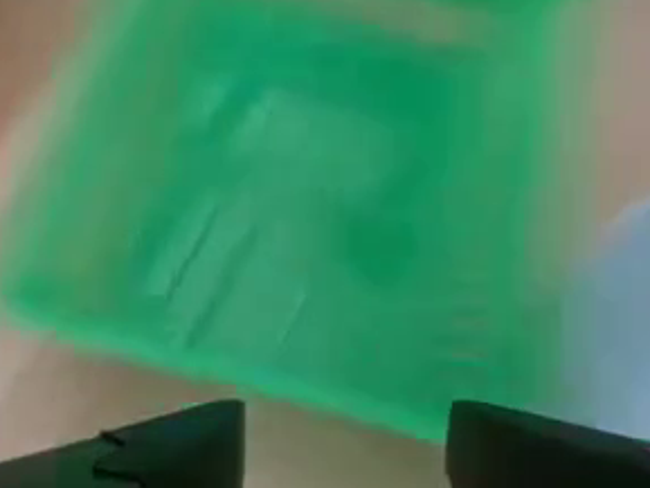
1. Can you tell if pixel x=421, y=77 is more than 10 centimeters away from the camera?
Yes.
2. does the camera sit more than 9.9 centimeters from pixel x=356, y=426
Yes.
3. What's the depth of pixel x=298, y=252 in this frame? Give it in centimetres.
21.3 centimeters.
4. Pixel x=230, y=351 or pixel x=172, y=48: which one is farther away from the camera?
Pixel x=172, y=48.
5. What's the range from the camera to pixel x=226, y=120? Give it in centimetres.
22.6 centimeters.
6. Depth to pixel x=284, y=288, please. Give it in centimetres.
20.8 centimeters.
